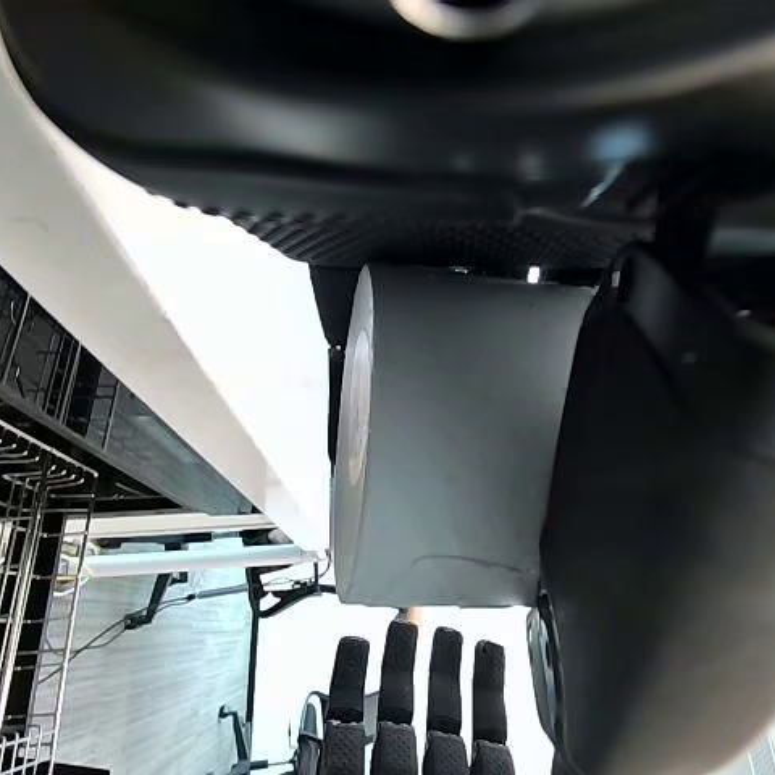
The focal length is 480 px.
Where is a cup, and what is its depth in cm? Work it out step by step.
Pixel: (460, 430)
Edges: (433, 606), (475, 277)
Apparent size = √((475 − 433)² + (606 − 277)²) = 332 px
Physical size ≈ 5.4 cm
Distance from the camera = focal length × physical size / apparent size = 480 × 5.4 / 332 = 7.8 cm
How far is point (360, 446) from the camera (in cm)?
7.6
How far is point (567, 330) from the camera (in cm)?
7.6
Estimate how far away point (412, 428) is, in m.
0.073
